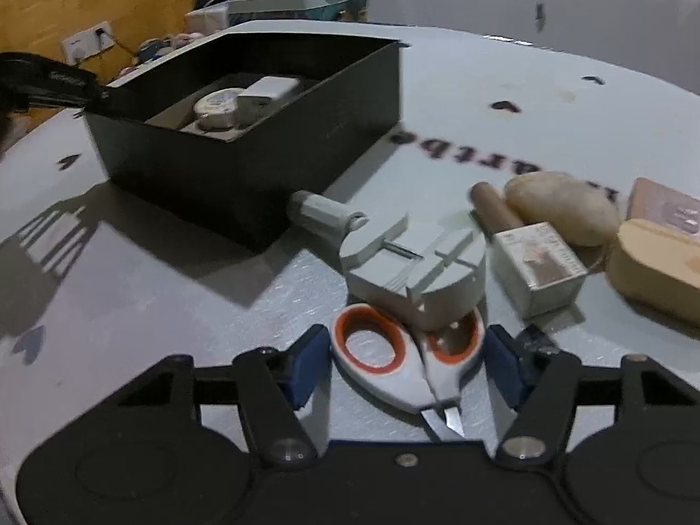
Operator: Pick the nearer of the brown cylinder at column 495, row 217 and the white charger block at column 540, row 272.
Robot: The white charger block.
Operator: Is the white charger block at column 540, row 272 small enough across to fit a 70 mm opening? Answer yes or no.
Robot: Yes.
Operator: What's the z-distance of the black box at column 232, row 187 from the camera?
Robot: 18.0 cm.
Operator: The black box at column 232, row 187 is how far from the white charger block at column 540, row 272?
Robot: 14.9 cm.
